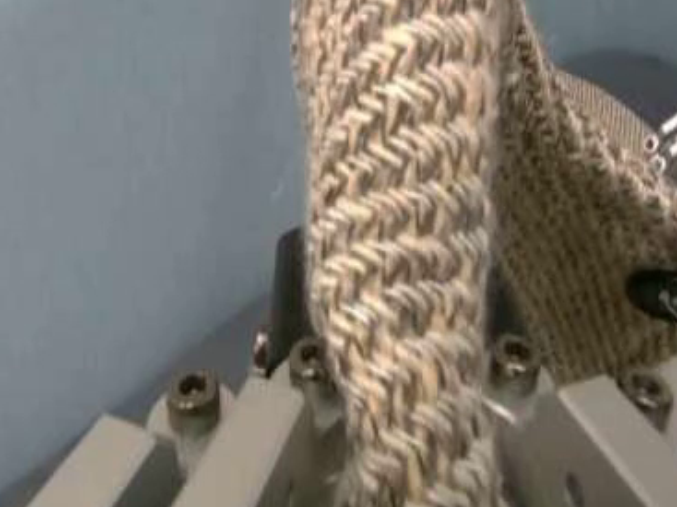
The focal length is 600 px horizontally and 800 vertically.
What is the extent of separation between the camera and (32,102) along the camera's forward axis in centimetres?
51.9

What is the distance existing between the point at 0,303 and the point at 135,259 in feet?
0.431

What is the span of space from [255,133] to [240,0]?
112mm

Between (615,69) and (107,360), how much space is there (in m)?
0.743

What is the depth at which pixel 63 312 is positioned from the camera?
0.603 metres

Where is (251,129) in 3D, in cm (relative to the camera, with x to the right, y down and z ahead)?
(-9.6, -10.3, 65.4)

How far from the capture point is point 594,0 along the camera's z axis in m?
0.887

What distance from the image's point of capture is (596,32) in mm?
908

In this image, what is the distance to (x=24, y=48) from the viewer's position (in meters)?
0.503

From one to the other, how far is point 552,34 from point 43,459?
78.3 cm

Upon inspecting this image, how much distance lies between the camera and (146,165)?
0.599 meters

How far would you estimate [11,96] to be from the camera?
0.509 m

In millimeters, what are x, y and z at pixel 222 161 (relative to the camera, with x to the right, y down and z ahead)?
(-127, -76, 647)

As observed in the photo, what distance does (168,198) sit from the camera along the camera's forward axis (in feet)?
2.051

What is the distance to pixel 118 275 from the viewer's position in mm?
624

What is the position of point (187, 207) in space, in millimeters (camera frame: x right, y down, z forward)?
(-164, -38, 642)

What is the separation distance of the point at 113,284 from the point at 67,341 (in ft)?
0.211

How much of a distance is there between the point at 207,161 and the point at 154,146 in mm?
62
